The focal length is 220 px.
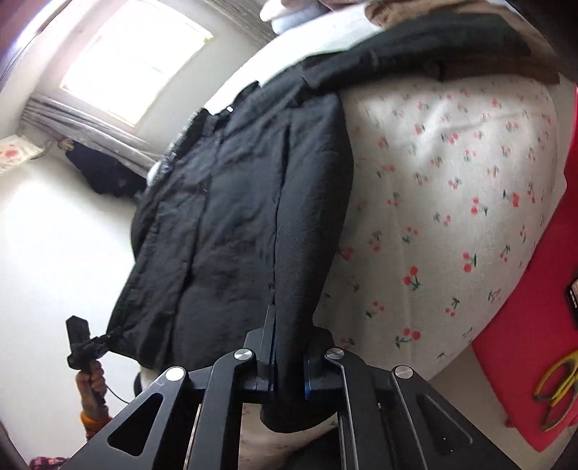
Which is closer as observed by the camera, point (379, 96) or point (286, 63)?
point (379, 96)

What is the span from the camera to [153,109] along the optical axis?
5.318ft

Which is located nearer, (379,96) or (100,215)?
(379,96)

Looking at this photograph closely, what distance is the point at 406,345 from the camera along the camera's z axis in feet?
0.403

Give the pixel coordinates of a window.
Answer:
(137,61)

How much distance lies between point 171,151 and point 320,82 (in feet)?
2.175

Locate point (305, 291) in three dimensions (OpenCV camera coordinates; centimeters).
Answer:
(0.7, 1.8, 10.3)

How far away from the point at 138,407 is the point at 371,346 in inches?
5.45

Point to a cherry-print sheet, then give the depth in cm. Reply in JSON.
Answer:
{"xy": [451, 188], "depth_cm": 13.9}

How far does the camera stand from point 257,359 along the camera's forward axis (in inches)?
3.13

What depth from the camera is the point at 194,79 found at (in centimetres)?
166.3

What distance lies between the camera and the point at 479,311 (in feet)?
0.331

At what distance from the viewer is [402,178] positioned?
0.170m

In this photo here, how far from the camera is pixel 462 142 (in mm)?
139

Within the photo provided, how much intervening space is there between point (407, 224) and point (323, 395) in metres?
0.138

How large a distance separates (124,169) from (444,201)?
2348mm

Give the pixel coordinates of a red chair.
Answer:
(534, 325)

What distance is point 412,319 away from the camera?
12.8 centimetres

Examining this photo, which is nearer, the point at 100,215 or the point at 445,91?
the point at 445,91

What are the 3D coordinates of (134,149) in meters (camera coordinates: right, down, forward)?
(-1.483, -0.975, 1.582)
